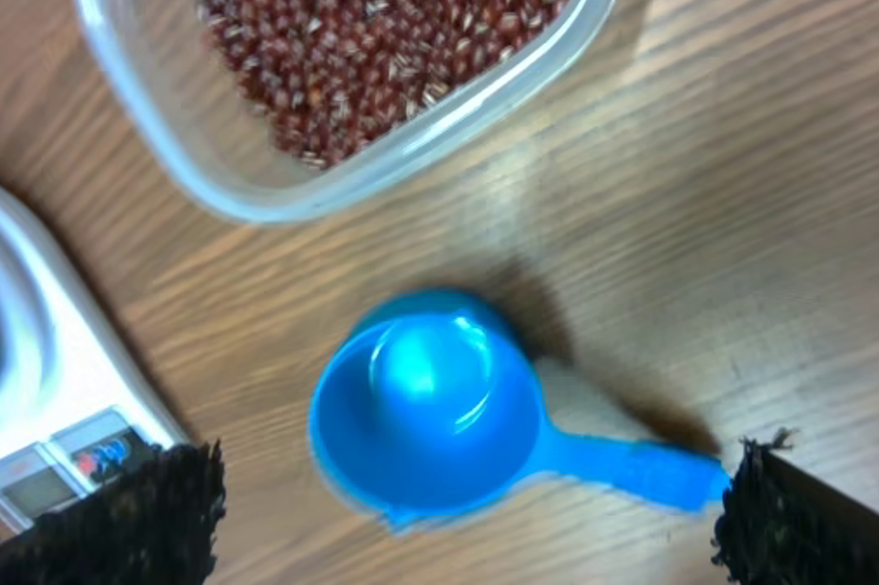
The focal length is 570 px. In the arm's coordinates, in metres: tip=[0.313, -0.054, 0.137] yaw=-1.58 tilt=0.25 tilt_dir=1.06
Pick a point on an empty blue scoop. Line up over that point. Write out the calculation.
Empty blue scoop: at (435, 408)
Spot straight below the gripper: (564, 247)
Gap right in the picture ≈ -0.053 m
Gap up in the picture ≈ -0.076 m
Picture right, in the arm's axes = (cos(yaw), sin(yaw)) = (cos(-1.58), sin(-1.58)) = (-0.009, -1.000)
Picture up, in the arm's axes = (-sin(yaw), cos(yaw)) = (1.000, -0.009)
Move = gap right · picture right + gap up · picture up = -0.053 · (-0.009, -1.000) + (-0.076) · (1.000, -0.009) = (-0.076, 0.054) m
Target = tip + move = (0.313, -0.054) + (-0.076, 0.054) = (0.237, 0.000) m
Length of the move = √((-0.076)² + 0.054²) = 0.093 m
Already lined up (within 0.02 m)? 0.093 ≥ 0.02, so no
